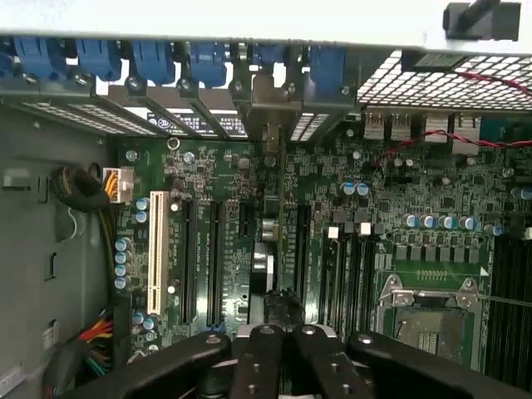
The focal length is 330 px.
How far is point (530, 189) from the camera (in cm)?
23.0
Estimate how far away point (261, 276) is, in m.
0.16
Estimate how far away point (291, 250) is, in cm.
23.4
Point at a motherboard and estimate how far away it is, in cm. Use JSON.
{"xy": [379, 236], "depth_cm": 22.6}
